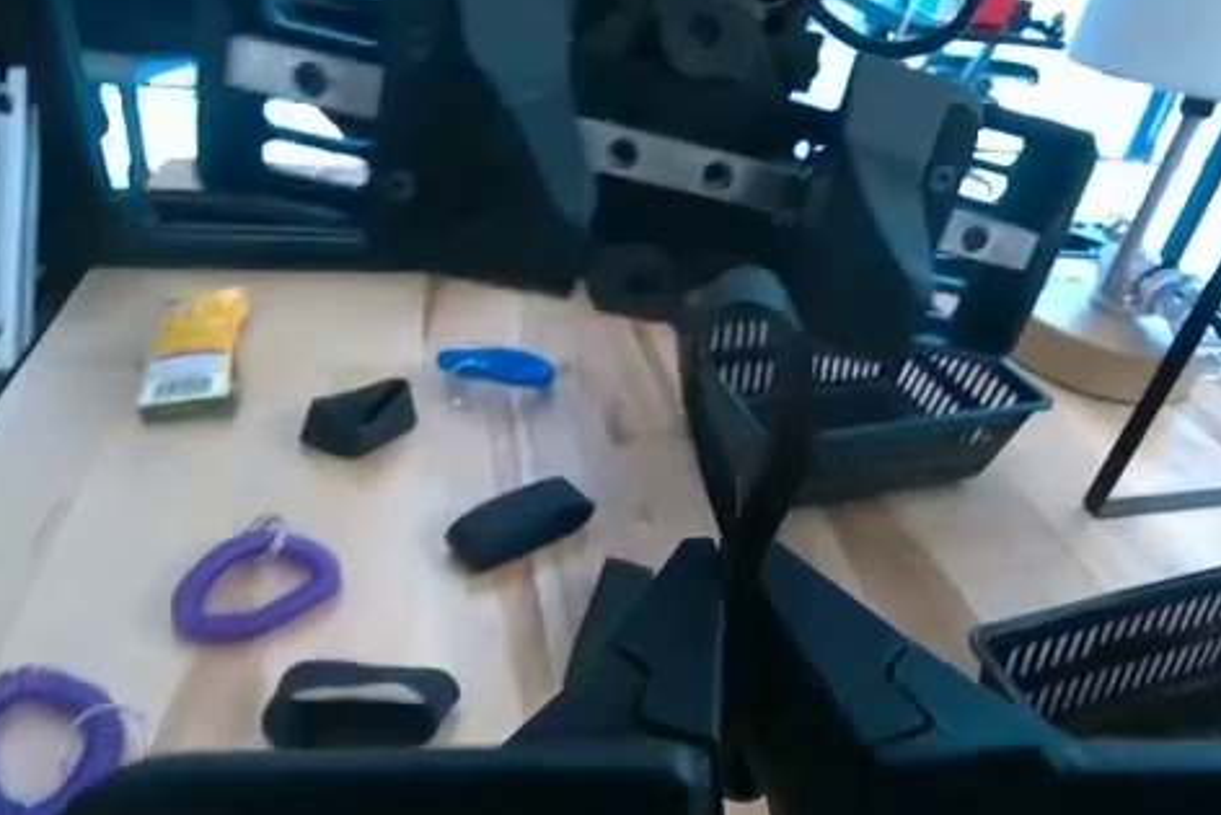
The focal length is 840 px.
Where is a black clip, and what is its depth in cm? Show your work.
Pixel: (363, 420)
Endpoints: (301, 437), (413, 408)
Span in the image = sqrt((413 - 301)^2 + (437 - 408)^2) = 116 px
True span: about 5.0 cm
Distance = focal length * true span / span in the image = 840 * 5.0 / 116 = 36.2 cm
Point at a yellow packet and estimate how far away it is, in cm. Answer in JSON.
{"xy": [190, 384], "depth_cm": 37.6}
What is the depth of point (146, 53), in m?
0.447
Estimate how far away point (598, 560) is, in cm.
33.9
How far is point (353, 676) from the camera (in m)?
0.261
